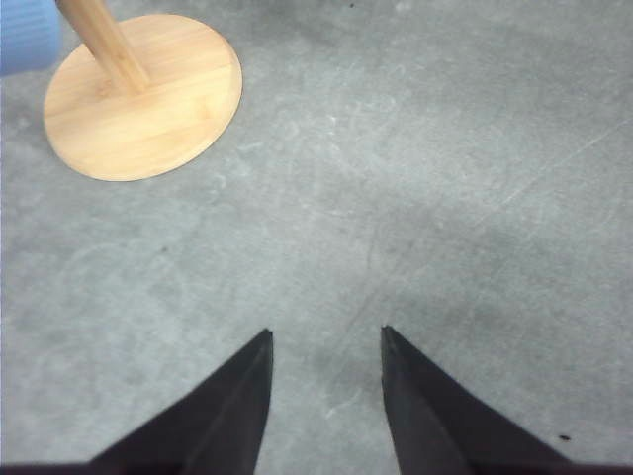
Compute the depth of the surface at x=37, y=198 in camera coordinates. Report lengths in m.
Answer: 0.315
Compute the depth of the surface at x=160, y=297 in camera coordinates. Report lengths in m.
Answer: 0.274
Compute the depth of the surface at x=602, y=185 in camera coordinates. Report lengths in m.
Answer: 0.274
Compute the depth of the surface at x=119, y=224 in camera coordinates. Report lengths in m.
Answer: 0.299
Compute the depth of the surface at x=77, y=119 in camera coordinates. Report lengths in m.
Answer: 0.324
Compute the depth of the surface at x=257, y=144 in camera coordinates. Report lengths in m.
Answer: 0.313
